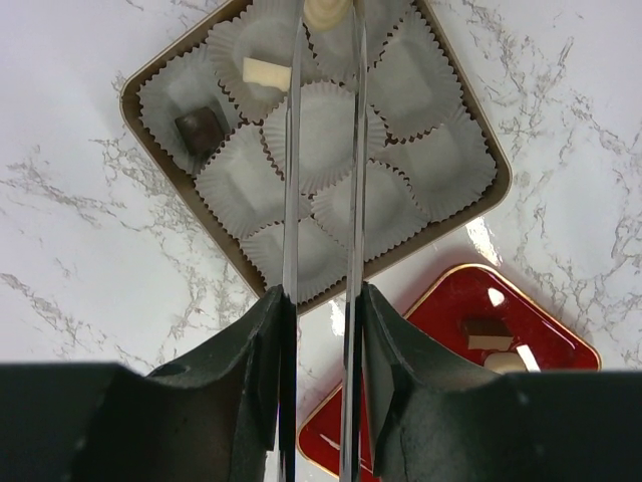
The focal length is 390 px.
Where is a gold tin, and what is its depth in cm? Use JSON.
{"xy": [150, 122], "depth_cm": 25.6}
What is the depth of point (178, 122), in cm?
26.7
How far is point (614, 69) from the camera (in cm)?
26.9
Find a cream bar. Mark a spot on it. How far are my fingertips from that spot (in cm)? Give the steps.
Where the fingertips would meet: at (322, 291), depth: about 14.9 cm
Cream bar: at (266, 72), depth: about 25.8 cm
Forward = object depth - fingertip depth = 25.8 - 14.9 = 10.9 cm
Right of the fingertips: about -3.8 cm
Down from the fingertips: about -13.0 cm
Straight-line distance = sqrt(forward^2 + right^2 + down^2) = sqrt(10.9^2 + (-3.8)^2 + (-13.0)^2) = 17.4 cm
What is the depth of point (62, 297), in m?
0.34
